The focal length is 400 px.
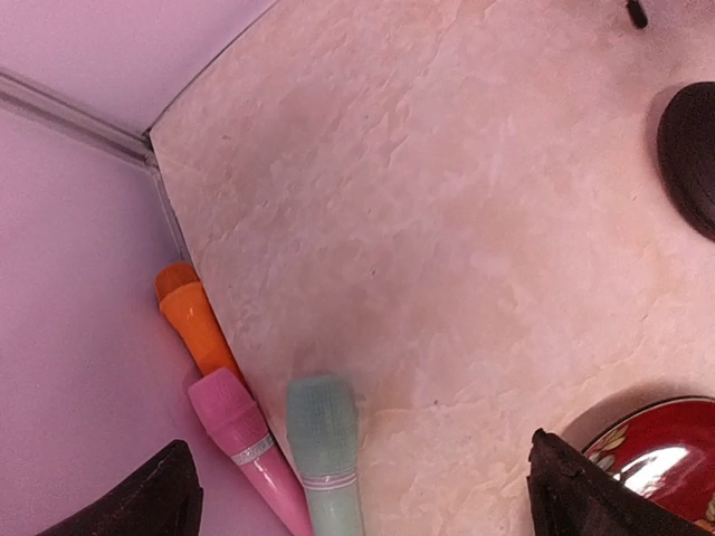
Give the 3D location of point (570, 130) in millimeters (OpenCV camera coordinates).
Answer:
(139, -91, 223)

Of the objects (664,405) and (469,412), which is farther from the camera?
(469,412)

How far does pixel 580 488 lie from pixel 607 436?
143 mm

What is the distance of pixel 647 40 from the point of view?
0.666 ft

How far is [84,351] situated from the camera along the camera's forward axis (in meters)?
0.23

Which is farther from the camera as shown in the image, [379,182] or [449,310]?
[379,182]

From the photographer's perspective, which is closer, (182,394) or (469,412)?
(469,412)

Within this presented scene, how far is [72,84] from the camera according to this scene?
0.33 m

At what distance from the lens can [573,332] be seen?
0.676 ft

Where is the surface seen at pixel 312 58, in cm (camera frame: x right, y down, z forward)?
(-4.2, -19.0, 32.2)

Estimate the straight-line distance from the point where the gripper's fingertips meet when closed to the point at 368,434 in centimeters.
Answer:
16.4

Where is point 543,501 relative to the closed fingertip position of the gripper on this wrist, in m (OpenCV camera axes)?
(0.047, 0.010, -0.012)

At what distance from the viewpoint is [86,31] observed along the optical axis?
29.0 cm

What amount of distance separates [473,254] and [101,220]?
13.18 inches

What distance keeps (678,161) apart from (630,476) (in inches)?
7.50

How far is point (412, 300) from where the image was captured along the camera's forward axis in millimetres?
250

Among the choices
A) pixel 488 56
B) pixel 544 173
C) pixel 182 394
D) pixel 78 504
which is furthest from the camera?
pixel 182 394

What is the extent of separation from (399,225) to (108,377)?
23.3 centimetres

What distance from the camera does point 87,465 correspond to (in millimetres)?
178

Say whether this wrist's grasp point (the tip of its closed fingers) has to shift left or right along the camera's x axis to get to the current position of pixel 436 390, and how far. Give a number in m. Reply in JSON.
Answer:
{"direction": "right", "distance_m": 0.047}

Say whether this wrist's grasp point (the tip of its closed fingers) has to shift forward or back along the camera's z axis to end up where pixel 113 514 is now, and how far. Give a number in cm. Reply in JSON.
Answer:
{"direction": "back", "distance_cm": 3.8}

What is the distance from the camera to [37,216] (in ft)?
0.84

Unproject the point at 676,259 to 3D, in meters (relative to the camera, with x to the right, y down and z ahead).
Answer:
(0.191, -0.005, 0.184)

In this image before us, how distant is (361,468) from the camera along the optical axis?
245 mm

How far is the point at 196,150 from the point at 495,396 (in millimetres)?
347

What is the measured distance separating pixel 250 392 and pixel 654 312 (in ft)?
0.95

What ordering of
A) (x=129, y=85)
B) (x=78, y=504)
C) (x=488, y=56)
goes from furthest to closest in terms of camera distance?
(x=129, y=85) → (x=488, y=56) → (x=78, y=504)
